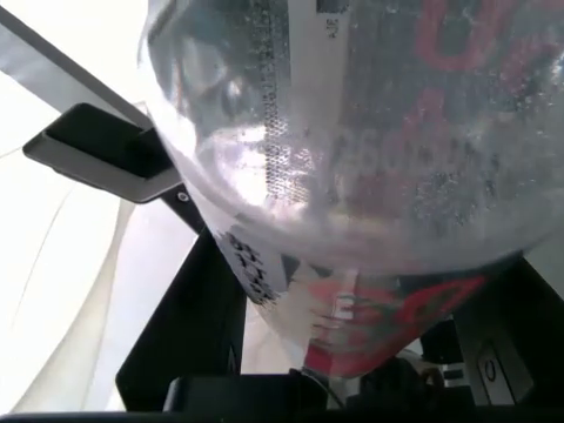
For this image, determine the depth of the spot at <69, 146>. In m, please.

0.26 m

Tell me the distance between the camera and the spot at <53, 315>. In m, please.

1.42 m

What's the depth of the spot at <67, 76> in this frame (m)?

1.32 m

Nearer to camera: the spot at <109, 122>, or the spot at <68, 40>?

the spot at <109, 122>

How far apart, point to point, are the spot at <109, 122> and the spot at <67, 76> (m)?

1.27 m

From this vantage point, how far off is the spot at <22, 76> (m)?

1.35 m

